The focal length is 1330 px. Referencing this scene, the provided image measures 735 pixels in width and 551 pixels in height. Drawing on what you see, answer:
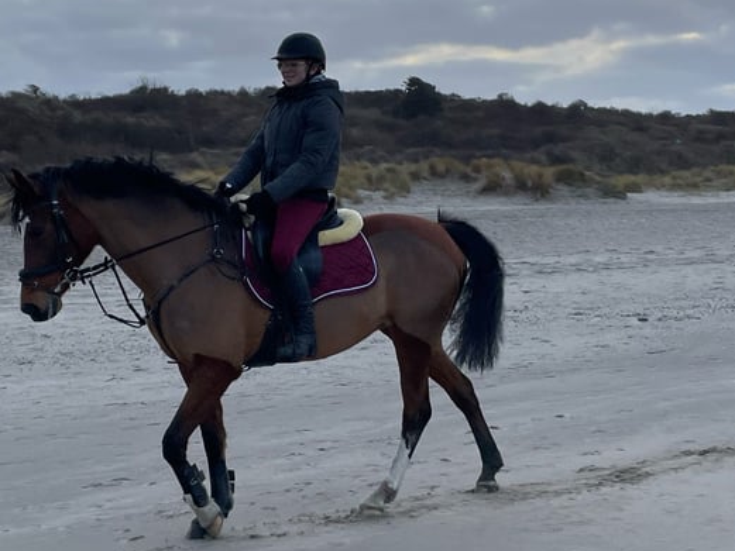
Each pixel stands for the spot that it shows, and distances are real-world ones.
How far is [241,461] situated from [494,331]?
179 cm

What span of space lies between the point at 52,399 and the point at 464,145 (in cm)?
4392

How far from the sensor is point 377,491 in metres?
6.92

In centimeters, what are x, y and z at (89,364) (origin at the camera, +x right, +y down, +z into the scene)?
(-245, 78, 1175)

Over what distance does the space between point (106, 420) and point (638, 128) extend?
57.5m

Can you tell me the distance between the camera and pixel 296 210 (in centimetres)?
702

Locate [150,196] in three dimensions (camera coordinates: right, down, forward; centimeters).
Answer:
(-113, -41, 694)

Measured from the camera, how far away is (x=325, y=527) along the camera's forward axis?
21.6ft

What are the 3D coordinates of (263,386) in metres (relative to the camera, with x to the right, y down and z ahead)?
(-0.85, 0.90, 10.83)

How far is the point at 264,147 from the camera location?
23.9ft

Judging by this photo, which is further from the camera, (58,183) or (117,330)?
(117,330)

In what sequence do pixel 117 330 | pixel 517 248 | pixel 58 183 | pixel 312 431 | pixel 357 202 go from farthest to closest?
pixel 357 202
pixel 517 248
pixel 117 330
pixel 312 431
pixel 58 183

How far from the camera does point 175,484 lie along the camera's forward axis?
772 centimetres

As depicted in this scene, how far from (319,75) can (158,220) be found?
1.15 m

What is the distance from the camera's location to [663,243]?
73.4ft

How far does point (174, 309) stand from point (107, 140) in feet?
131

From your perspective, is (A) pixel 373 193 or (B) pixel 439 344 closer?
(B) pixel 439 344

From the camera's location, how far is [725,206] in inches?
1245

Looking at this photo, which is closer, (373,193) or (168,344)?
(168,344)

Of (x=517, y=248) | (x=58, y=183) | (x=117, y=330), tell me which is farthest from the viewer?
(x=517, y=248)

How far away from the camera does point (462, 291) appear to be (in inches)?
311

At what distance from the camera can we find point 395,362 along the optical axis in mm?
11860

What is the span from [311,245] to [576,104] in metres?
64.3
